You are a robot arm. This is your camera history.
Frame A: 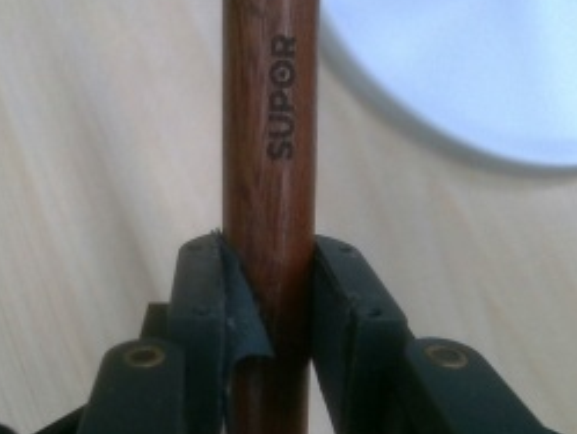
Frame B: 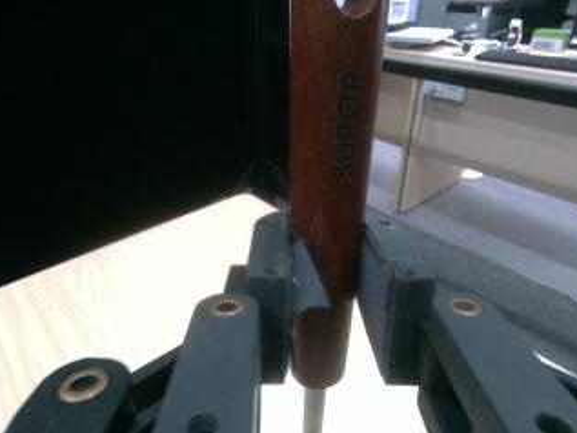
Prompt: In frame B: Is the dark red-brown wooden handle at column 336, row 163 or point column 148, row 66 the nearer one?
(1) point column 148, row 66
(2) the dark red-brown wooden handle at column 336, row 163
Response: 2

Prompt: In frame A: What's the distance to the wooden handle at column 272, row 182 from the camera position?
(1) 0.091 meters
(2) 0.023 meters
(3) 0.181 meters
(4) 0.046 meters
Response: 1

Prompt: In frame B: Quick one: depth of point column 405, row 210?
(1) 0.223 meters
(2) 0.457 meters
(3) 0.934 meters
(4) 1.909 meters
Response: 4

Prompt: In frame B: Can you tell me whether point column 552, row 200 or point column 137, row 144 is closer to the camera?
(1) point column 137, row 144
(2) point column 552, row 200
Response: 1

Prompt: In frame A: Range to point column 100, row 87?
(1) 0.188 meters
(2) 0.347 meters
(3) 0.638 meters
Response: 1

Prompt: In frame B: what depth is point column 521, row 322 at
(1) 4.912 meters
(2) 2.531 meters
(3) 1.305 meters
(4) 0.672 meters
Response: 3

